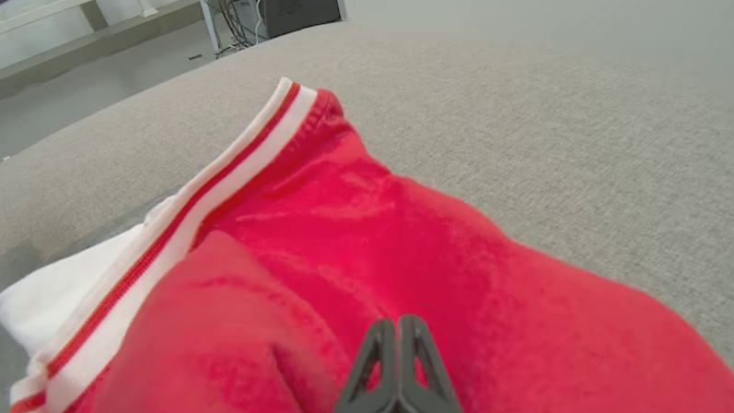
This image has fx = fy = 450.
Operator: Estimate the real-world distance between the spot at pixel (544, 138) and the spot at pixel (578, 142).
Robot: About 1.7 cm
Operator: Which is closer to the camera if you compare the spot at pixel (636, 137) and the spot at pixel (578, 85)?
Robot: The spot at pixel (636, 137)
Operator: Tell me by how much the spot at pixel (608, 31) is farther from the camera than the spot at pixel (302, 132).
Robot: About 45.1 cm
